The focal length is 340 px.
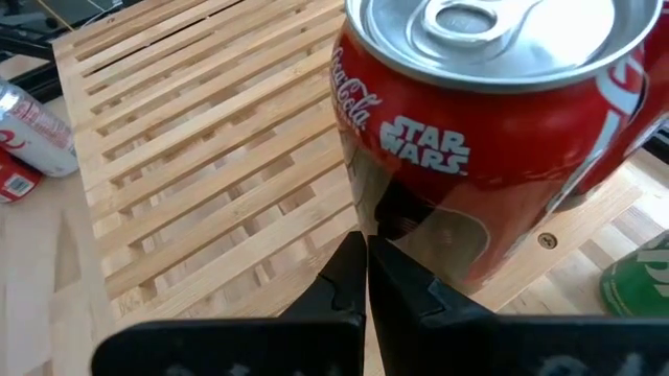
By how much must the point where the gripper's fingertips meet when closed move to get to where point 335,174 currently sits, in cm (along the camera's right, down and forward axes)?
(-1.4, -2.6, 8.8)

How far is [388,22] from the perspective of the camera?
0.073 m

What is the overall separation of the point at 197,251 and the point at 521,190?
165mm

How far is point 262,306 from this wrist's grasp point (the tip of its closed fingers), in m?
0.083

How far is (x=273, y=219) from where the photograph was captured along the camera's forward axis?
0.188 m

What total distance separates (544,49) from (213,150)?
19.7 cm

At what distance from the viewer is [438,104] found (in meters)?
0.068

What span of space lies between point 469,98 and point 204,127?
0.205m

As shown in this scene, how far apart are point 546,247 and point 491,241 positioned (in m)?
0.084

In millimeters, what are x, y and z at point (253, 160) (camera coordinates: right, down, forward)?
(-55, -17, 212)

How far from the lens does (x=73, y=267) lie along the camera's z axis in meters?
0.380

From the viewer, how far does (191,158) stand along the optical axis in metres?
0.220

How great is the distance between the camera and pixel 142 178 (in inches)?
8.54

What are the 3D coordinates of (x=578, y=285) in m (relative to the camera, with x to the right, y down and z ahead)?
(0.211, 0.087, 0.298)

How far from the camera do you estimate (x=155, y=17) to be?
315 mm

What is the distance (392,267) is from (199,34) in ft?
0.958

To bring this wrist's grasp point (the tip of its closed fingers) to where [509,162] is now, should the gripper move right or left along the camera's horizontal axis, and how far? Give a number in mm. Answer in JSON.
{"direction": "right", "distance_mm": 24}

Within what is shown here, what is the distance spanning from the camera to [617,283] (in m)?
0.270

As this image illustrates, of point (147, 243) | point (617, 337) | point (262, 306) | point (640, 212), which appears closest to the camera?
point (617, 337)

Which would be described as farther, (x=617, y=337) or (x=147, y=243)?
(x=147, y=243)

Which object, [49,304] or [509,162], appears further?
[49,304]

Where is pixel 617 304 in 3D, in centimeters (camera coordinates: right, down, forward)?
(22.4, 9.5, 27.2)

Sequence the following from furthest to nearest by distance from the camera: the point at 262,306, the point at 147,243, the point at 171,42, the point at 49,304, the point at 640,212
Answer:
the point at 49,304 > the point at 640,212 > the point at 171,42 > the point at 147,243 > the point at 262,306

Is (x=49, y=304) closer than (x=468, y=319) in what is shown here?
No

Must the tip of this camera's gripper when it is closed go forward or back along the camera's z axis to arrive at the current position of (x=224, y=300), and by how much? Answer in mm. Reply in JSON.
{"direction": "forward", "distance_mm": 59}

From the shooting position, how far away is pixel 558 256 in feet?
0.514

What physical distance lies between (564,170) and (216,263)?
0.162 meters
